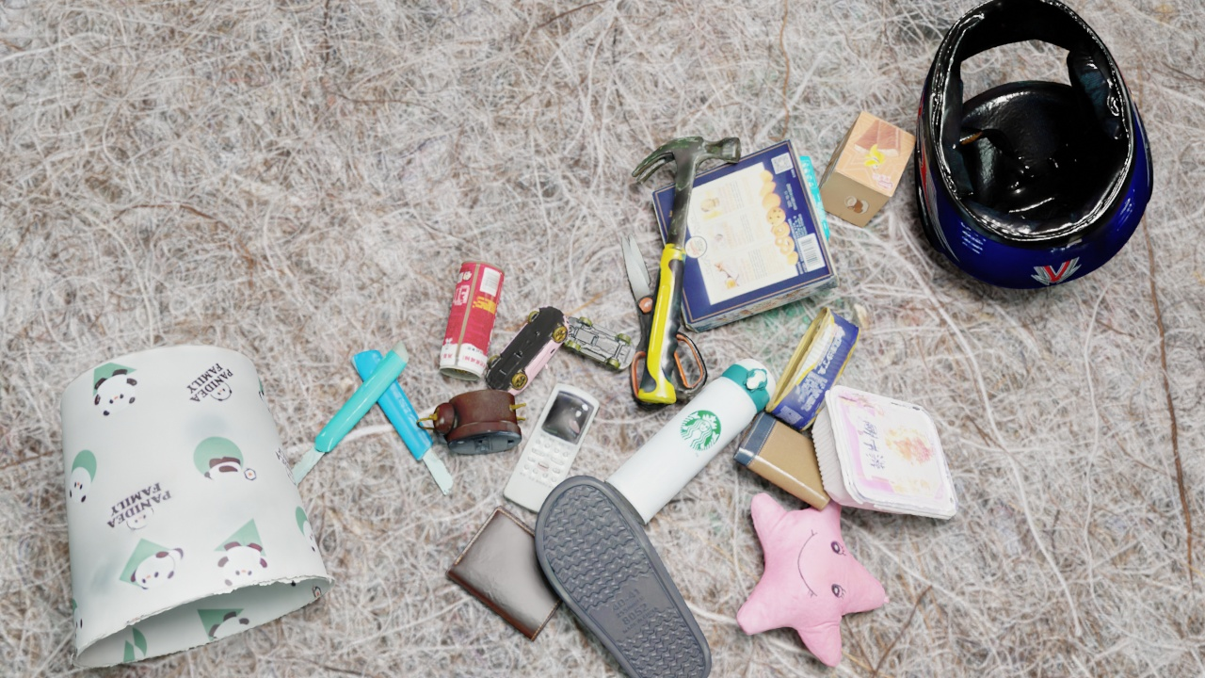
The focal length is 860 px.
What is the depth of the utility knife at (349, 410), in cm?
97.0
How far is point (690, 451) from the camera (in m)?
0.944
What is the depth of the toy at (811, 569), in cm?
95.0
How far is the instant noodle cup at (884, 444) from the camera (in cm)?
96.5
